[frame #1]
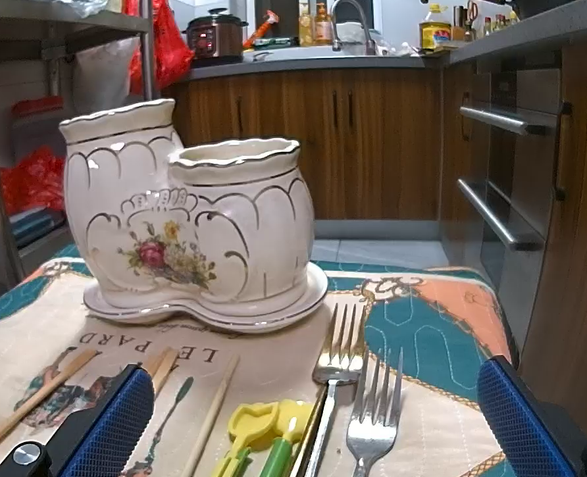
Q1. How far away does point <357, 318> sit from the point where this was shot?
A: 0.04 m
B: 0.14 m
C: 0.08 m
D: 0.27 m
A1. D

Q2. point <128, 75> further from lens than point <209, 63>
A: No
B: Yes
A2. A

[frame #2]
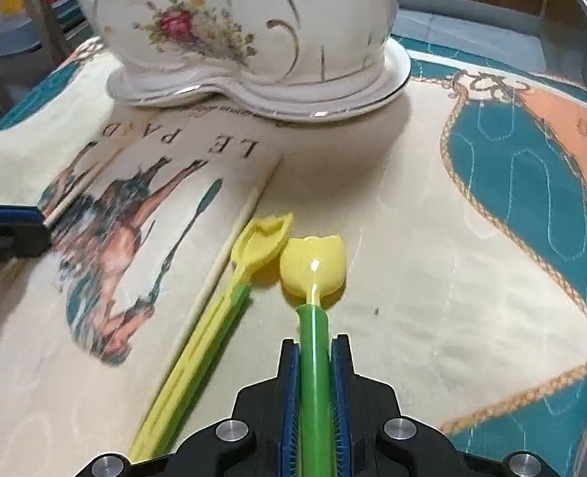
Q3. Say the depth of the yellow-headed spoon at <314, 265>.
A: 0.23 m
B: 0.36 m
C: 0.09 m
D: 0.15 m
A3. D

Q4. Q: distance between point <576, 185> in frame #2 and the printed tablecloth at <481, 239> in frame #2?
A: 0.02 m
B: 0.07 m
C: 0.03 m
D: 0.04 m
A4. B

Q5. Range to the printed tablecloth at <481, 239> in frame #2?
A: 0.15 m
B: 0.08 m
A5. A

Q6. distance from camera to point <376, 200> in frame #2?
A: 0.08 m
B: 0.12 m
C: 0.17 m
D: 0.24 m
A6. C

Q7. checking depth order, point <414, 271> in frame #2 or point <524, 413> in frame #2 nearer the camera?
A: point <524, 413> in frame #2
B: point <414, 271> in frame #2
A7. A

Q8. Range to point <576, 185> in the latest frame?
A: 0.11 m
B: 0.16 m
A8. B

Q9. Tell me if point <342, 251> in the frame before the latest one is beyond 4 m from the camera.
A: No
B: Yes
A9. A

